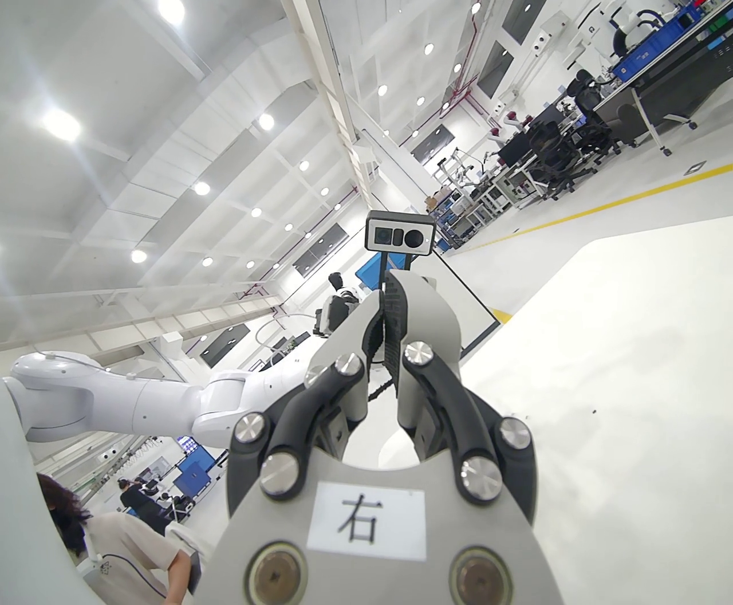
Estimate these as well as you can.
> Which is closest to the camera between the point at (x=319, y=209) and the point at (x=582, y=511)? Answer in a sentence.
It's the point at (x=582, y=511).
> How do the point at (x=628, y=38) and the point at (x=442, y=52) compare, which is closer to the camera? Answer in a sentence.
Pretty sure it's the point at (x=628, y=38).
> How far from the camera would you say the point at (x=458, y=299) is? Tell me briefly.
Roughly 2.22 meters.
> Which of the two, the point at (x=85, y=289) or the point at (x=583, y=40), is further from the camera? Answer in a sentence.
The point at (x=85, y=289) is the more distant one.
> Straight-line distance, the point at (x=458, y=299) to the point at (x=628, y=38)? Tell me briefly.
About 3.22 meters, straight-line.
